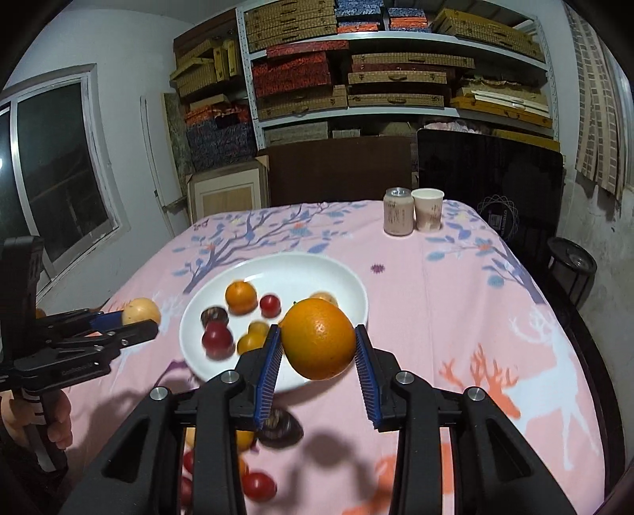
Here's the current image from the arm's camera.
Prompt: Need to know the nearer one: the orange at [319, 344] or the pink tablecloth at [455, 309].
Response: the orange

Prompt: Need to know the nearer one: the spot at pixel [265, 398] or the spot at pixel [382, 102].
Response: the spot at pixel [265, 398]

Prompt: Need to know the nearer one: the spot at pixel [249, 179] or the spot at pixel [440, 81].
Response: the spot at pixel [440, 81]

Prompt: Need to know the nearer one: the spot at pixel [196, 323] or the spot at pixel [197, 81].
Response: the spot at pixel [196, 323]

